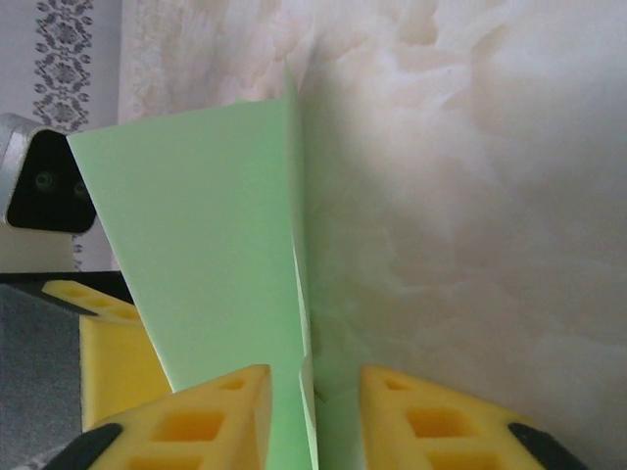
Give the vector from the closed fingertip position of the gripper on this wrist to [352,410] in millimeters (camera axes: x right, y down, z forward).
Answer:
(11, 16, 22)

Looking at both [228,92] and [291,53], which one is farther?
[228,92]

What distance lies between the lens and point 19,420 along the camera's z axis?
0.117 m

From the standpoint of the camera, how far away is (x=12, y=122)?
5.99 inches

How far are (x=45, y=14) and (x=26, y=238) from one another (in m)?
0.599

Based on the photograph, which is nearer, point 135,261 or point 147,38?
point 135,261

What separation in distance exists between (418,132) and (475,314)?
46 millimetres

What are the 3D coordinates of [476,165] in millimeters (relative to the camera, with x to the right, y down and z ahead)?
(36, -16, 84)

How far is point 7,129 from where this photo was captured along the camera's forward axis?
15.2 cm

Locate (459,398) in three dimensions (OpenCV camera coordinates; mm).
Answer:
(28, 30, 73)

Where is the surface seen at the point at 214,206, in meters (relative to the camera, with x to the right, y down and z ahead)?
(-0.028, -0.009, 0.109)

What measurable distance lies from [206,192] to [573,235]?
0.088 meters

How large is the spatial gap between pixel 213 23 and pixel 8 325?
0.631ft

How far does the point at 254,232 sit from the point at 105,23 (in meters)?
0.682

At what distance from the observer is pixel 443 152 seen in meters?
0.091

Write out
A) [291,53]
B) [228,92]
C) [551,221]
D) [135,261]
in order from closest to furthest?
[551,221], [135,261], [291,53], [228,92]

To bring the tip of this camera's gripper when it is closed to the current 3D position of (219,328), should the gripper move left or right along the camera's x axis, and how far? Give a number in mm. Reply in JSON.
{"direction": "left", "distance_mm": 28}

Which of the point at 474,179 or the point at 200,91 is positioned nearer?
the point at 474,179

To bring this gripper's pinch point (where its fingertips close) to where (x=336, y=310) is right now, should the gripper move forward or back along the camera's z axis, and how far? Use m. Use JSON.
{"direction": "forward", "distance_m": 0.030}

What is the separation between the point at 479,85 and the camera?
3.30 inches

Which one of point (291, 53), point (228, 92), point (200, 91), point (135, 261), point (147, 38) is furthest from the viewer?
point (147, 38)

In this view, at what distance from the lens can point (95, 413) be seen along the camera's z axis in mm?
114

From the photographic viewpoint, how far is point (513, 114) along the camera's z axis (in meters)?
0.077

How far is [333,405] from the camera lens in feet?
0.404

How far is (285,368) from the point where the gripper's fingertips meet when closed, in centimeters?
2.2

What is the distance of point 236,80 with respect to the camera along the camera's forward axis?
196 mm

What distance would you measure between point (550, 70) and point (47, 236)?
0.186 m
